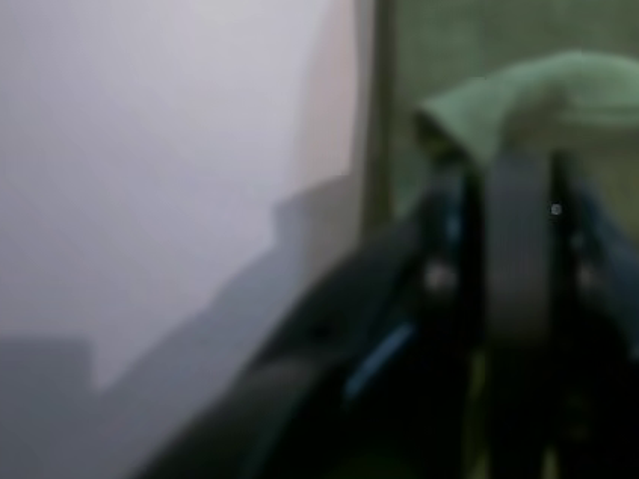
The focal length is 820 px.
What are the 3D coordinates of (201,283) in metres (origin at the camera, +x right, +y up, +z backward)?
(-0.023, -0.009, -0.178)

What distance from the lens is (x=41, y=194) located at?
0.182m

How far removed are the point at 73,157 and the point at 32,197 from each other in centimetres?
1.1

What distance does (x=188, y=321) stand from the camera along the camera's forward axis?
7.02 inches

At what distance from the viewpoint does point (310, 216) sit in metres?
0.174

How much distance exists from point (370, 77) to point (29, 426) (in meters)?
0.100

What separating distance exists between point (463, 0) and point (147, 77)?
0.067m

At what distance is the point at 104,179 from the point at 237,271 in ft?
0.107

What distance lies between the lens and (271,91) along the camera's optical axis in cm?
17.5

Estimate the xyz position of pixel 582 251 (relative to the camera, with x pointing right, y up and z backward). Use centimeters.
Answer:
(3.1, -0.1, -9.3)

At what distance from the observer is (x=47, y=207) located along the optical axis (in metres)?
0.182

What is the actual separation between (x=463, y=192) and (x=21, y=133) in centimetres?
10.7

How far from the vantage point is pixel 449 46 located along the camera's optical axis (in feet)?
0.501

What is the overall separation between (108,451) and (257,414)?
116mm

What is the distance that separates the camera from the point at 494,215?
0.104 meters

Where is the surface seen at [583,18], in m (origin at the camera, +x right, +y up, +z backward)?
(0.050, 0.042, -0.151)

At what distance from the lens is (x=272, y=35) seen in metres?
0.174

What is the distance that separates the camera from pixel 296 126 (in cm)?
17.4
